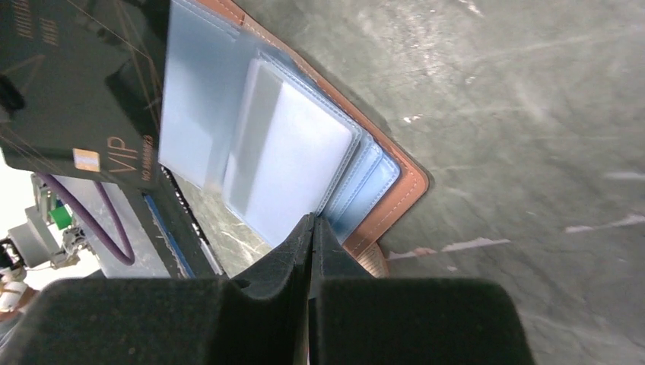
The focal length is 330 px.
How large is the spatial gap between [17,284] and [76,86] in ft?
3.258

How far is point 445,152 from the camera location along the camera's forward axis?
0.359ft

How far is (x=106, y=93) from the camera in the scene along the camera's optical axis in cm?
12.5

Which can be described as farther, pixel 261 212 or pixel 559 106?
pixel 261 212

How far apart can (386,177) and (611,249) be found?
0.068 metres

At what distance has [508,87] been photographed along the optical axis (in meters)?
0.090

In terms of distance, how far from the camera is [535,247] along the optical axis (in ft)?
0.335

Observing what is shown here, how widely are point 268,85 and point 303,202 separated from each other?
2.05 inches

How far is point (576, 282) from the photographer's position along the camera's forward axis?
3.87 inches

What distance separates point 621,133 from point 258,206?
14.0cm

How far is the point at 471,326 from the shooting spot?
30 millimetres

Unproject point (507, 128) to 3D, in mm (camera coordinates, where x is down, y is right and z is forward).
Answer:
(-15, 52, 95)

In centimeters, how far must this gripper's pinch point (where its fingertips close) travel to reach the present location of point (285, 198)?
1.8

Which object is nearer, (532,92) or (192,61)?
(532,92)

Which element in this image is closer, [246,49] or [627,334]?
[627,334]

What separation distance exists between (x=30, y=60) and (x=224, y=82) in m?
0.065

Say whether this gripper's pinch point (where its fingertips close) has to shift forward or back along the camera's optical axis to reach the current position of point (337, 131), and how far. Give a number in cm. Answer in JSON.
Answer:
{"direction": "back", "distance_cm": 2.6}

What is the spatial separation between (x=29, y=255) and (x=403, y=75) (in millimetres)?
1030

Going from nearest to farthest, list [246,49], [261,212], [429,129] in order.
[429,129], [246,49], [261,212]

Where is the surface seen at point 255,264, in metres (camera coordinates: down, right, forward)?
(0.023, -0.020, 0.090)

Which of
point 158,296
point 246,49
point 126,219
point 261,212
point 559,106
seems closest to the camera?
point 158,296

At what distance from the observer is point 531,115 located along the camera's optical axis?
90 mm

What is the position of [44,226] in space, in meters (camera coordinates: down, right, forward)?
(0.111, -0.688, 0.791)

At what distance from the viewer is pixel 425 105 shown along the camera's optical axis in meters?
0.107

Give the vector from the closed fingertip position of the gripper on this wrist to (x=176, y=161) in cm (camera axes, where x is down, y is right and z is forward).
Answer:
(-2.9, -7.4, 2.3)

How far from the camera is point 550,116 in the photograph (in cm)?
8.7

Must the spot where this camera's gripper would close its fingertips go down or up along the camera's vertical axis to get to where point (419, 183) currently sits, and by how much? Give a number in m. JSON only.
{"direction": "up", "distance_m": 0.018}
